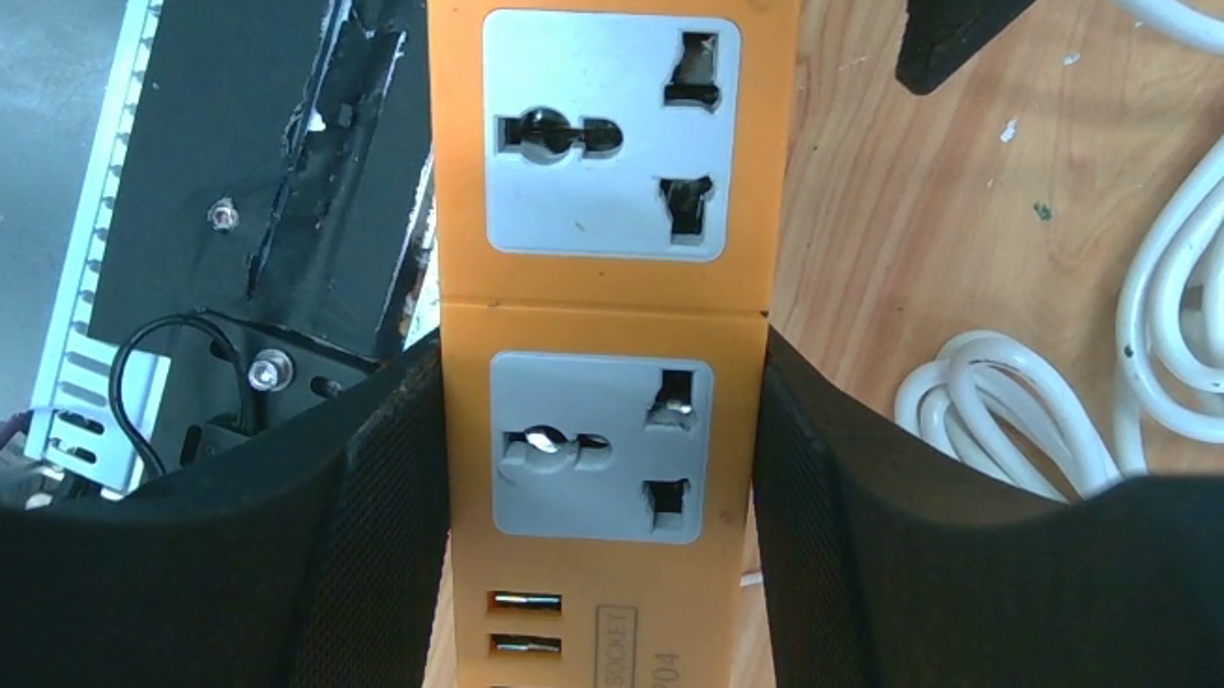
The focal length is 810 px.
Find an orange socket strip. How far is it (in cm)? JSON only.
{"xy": [588, 612], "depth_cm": 13.6}
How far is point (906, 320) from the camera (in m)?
0.240
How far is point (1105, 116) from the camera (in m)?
0.229
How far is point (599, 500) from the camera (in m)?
0.128
